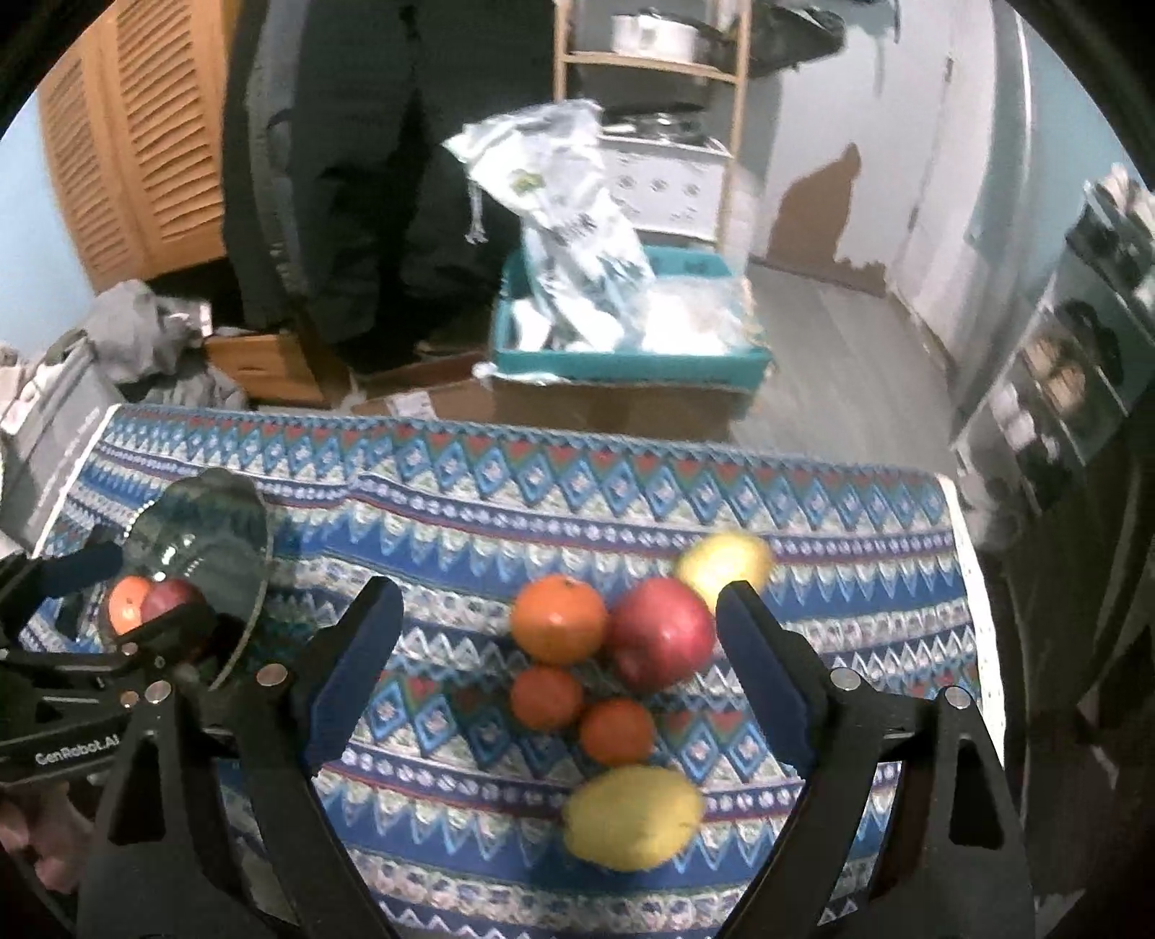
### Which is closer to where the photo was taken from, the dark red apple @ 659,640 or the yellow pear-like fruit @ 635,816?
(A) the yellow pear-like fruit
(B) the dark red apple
(A) the yellow pear-like fruit

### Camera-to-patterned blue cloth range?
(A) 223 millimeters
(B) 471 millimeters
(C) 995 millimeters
(A) 223 millimeters

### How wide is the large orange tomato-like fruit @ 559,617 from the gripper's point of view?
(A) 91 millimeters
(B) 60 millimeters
(B) 60 millimeters

